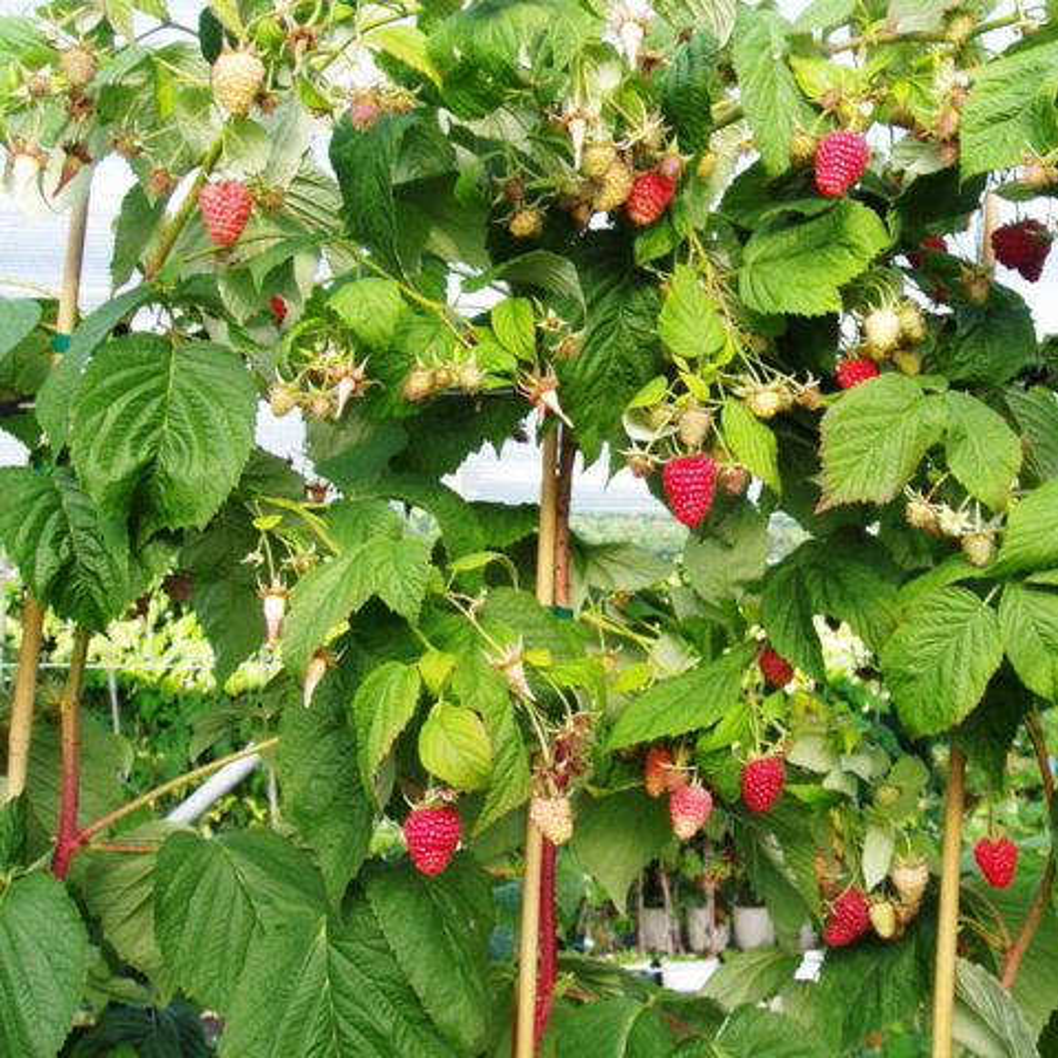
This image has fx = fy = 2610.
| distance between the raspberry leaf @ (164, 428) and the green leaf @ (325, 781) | 16.2 cm. |
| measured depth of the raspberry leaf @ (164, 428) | 108.3 cm. |
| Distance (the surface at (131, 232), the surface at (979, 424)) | 40.2 cm. |
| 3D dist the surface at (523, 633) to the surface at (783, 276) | 18.9 cm. |
